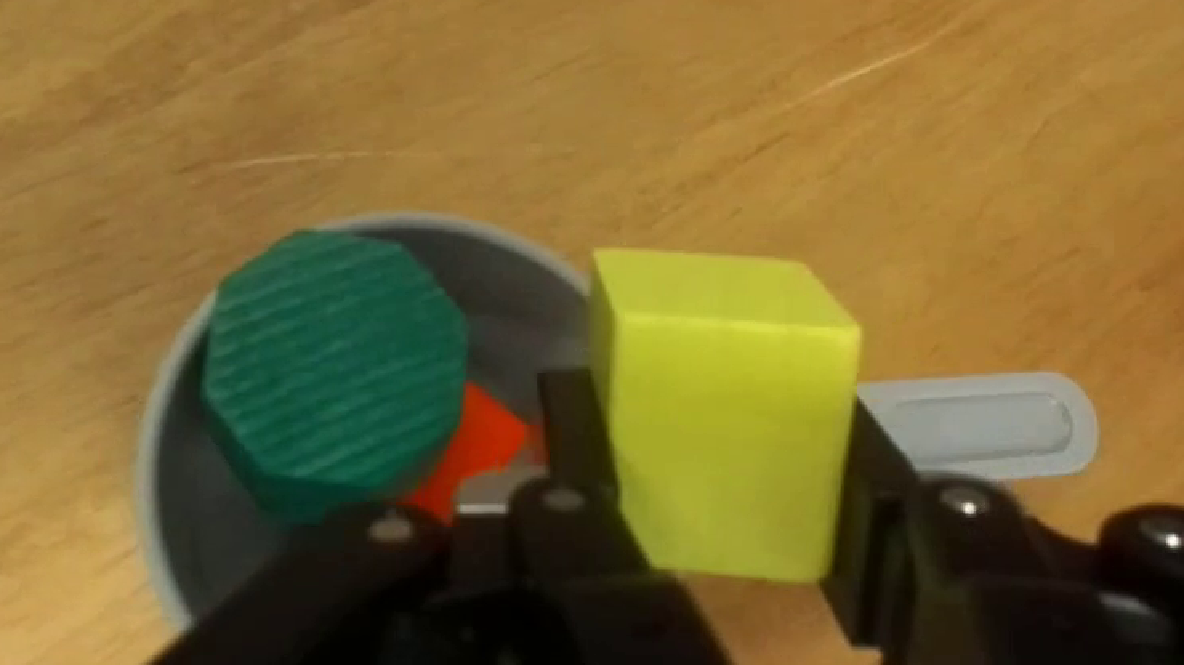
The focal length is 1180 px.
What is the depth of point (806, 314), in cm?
14.7
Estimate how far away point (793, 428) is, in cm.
14.5
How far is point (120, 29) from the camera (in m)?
0.248
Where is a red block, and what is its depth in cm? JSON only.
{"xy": [491, 439], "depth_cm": 20.5}
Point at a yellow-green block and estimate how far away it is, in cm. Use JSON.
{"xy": [724, 338], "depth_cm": 14.2}
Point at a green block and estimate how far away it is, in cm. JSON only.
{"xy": [334, 367], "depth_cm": 16.7}
